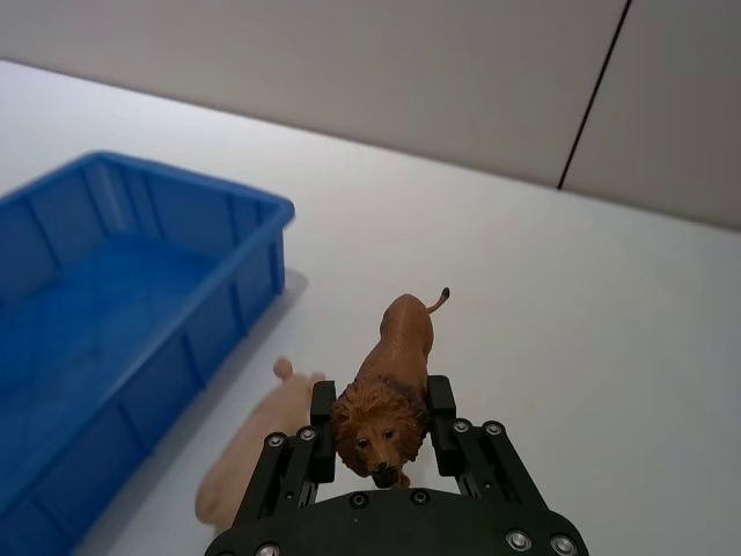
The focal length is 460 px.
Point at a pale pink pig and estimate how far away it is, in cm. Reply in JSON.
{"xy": [249, 446], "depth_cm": 20.5}
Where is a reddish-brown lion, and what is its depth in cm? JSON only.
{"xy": [400, 346], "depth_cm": 17.0}
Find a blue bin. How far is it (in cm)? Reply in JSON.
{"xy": [213, 329], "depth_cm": 27.0}
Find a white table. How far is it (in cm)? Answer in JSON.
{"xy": [556, 300], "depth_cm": 36.2}
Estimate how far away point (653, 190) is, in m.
0.462
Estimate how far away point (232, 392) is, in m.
0.281
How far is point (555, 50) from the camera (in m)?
0.424
